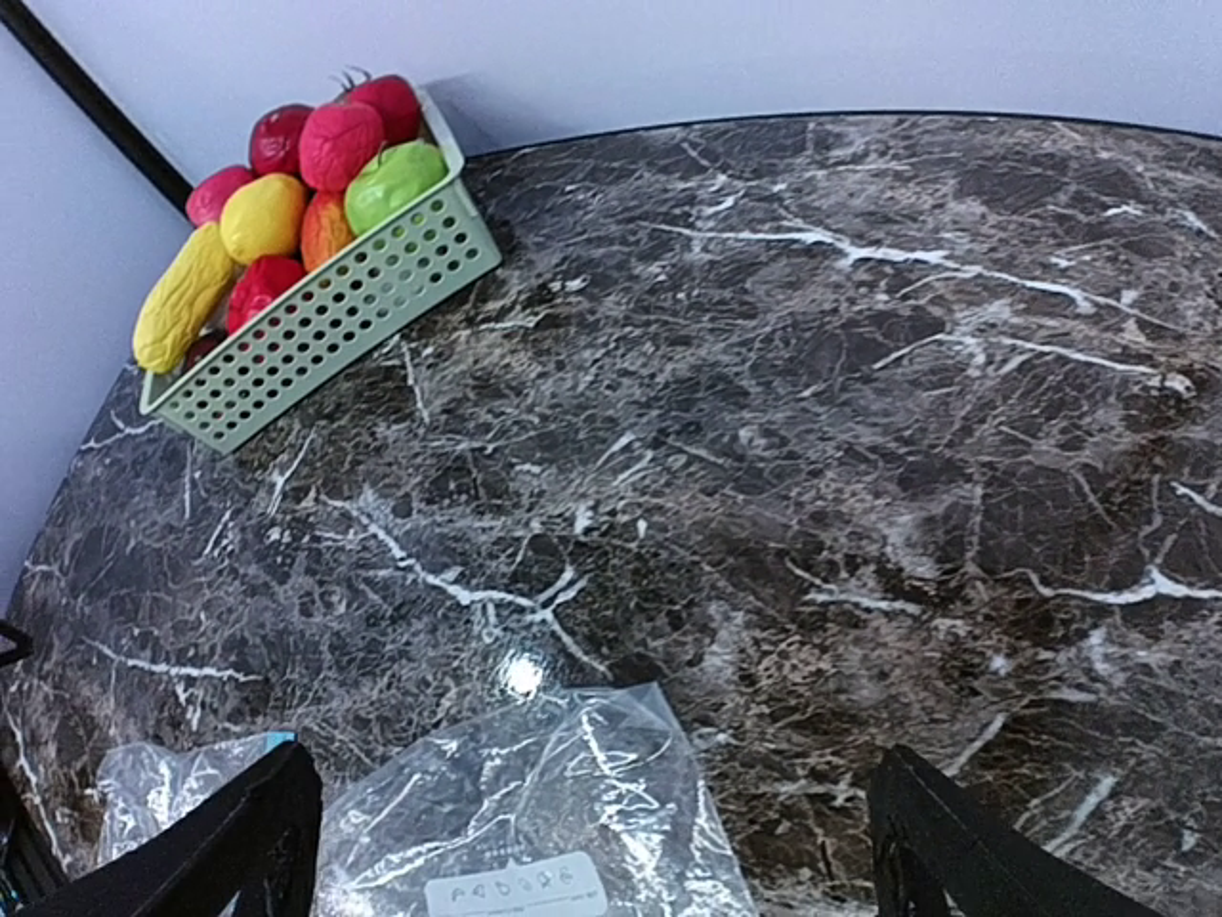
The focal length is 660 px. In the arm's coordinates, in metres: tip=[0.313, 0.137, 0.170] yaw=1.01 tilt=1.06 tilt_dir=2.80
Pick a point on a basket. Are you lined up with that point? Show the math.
Basket: pixel (434, 247)
Going straight down, the gripper lands at: (748, 810)
Error right in the picture ~ -0.155 m
Error up in the picture ~ 0.329 m
Picture right, in the arm's axes = (cos(yaw), sin(yaw)) = (cos(1.01), sin(1.01)) = (0.532, 0.847)
Picture up, in the arm's axes = (-sin(yaw), cos(yaw)) = (-0.847, 0.532)
Move = error right * picture right + error up * picture up = -0.155 * (0.532, 0.847) + 0.329 * (-0.847, 0.532) = (-0.361, 0.044) m
Goal = tip + move = (0.313, 0.137) + (-0.361, 0.044) = (-0.048, 0.181) m
Length of the move = sqrt((-0.361)**2 + 0.044**2) = 0.364 m
Lined up (within 0.02 m)? 0.364 >= 0.02, so no
